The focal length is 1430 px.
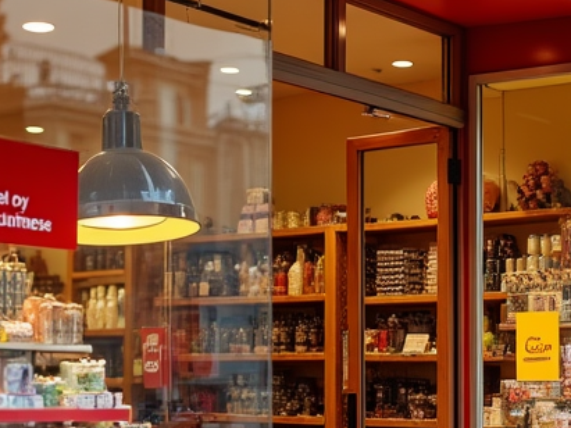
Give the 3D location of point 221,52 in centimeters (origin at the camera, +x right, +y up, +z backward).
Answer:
(-25, 64, -574)

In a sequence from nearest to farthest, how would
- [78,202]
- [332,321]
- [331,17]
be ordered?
[78,202] < [331,17] < [332,321]

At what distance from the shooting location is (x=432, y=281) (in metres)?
7.94

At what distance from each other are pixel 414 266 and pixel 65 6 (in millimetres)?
3187

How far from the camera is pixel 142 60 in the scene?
18.6 feet

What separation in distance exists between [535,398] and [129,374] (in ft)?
8.99

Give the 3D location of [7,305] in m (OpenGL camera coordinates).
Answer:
(-0.96, -0.32, -5.08)

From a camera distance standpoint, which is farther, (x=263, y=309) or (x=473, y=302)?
(x=473, y=302)

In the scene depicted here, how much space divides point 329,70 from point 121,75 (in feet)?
5.08

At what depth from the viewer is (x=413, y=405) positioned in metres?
7.94

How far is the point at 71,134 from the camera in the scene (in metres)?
5.48

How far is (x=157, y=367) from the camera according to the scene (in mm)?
5748

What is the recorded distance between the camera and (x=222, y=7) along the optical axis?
5.66 metres

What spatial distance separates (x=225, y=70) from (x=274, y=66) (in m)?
0.87

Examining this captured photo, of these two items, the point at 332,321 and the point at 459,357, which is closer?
the point at 459,357

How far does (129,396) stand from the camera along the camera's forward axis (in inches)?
218

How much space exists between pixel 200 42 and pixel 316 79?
47.6 inches

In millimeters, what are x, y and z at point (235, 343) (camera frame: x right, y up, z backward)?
(-201, -524, -5800)

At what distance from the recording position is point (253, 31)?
574 centimetres

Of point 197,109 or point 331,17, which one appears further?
point 331,17

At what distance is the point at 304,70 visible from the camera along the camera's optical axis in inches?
266

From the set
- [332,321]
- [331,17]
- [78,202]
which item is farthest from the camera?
[332,321]

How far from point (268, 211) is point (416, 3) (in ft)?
6.56
